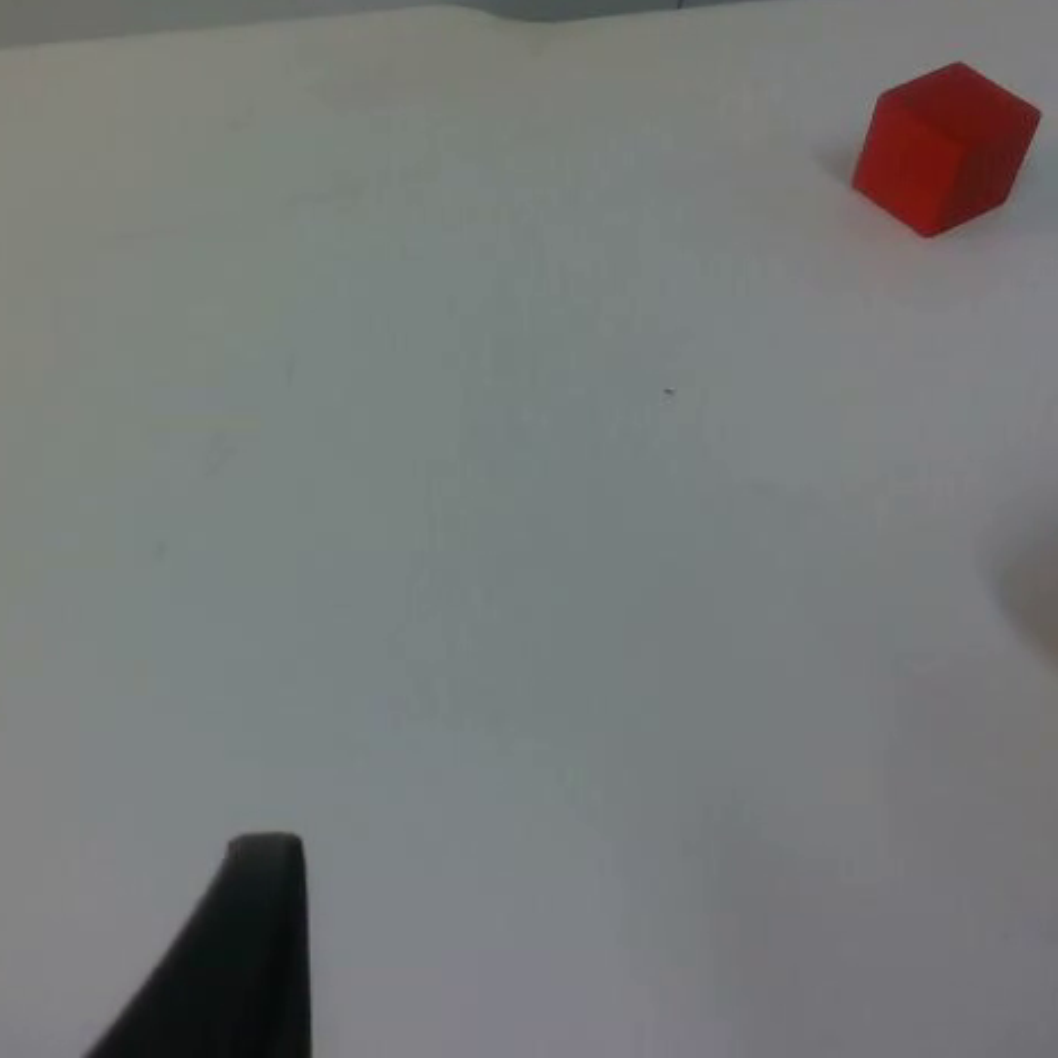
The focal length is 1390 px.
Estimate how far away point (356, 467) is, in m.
0.535
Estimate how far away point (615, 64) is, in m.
0.718
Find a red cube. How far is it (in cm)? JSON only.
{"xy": [950, 134], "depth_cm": 58.6}
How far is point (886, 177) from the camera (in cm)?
62.2
